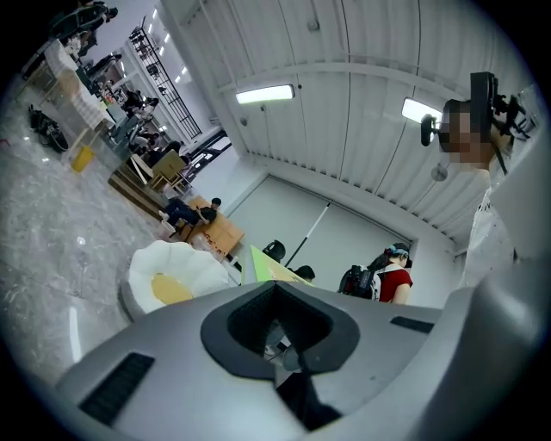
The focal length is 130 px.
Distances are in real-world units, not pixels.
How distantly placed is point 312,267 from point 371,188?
5.207ft

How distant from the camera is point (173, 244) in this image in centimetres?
91.2

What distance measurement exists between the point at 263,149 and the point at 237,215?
168.7cm

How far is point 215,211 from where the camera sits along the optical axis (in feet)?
8.13

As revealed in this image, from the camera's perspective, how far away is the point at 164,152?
9.867 feet

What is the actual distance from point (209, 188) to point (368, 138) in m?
3.39

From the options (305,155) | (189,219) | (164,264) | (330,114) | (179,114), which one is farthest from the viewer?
(179,114)

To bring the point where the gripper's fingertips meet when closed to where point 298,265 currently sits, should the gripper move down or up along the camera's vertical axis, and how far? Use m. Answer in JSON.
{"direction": "down", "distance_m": 0.669}

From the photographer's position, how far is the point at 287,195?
2.62m

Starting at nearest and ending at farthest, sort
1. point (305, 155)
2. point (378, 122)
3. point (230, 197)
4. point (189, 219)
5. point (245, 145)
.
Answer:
1. point (378, 122)
2. point (189, 219)
3. point (305, 155)
4. point (230, 197)
5. point (245, 145)

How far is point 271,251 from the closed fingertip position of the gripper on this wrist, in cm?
121.5

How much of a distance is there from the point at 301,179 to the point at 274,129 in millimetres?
1091

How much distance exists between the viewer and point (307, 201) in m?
2.43

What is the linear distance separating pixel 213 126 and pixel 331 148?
748.6 centimetres

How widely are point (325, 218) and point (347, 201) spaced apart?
0.48m

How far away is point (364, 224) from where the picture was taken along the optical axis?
76.21 inches

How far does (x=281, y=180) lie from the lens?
9.480 ft

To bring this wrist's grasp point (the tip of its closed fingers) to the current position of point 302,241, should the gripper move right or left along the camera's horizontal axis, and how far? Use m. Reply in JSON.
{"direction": "right", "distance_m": 0.456}

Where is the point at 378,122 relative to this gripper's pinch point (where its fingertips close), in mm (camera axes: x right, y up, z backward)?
(1170, 1135, -921)

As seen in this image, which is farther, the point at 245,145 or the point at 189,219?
the point at 245,145

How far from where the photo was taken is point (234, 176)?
309.6cm

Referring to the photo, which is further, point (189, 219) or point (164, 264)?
point (189, 219)

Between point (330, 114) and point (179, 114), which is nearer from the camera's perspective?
point (330, 114)

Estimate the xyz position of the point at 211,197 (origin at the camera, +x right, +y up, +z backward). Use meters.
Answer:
(-1.476, 0.488, -2.876)

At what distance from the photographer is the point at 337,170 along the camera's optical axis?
6.658 ft

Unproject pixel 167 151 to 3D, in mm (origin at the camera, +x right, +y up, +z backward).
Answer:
(-3473, 2195, -3258)

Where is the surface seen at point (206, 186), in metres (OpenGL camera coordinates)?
(-1.803, 0.849, -3.186)
